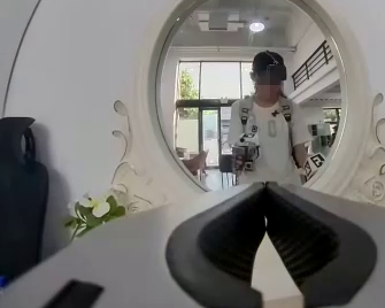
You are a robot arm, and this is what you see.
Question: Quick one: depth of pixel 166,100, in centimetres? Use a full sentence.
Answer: Pixel 166,100 is at a depth of 40 cm.

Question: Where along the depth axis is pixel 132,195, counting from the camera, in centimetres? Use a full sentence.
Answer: Pixel 132,195 sits 39 cm from the camera.

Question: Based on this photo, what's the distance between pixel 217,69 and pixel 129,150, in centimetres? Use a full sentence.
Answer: Pixel 217,69 and pixel 129,150 sit about 26 cm from each other.

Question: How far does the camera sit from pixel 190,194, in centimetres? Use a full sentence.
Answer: Relative to the camera, pixel 190,194 sits at a depth of 35 cm.

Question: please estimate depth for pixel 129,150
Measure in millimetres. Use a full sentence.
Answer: Pixel 129,150 is at a depth of 386 mm.

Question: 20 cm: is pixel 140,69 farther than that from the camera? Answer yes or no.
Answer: Yes

